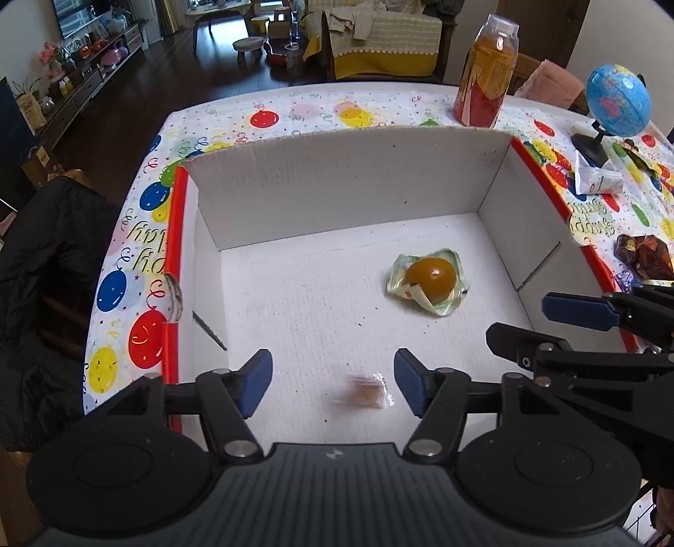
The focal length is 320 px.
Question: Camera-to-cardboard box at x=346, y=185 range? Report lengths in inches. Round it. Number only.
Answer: 10

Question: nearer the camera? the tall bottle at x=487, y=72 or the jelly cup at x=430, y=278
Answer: jelly cup

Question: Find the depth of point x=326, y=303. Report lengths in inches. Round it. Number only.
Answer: 10

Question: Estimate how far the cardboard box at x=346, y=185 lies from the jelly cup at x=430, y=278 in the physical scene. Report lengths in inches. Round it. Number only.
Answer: 4

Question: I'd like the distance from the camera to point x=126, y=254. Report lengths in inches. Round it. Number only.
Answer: 11

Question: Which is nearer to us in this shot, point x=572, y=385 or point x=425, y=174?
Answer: point x=572, y=385

